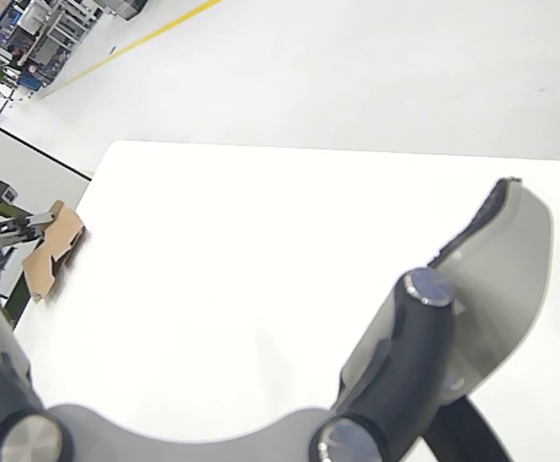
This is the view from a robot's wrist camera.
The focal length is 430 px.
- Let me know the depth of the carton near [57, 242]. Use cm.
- 74.0 cm
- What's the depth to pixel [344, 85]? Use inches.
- 45.4 in
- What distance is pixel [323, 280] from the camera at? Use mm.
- 345 mm
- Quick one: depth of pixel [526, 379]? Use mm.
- 234 mm
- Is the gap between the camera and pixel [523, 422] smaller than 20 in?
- yes
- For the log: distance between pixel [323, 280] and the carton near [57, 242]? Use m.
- 0.589 m
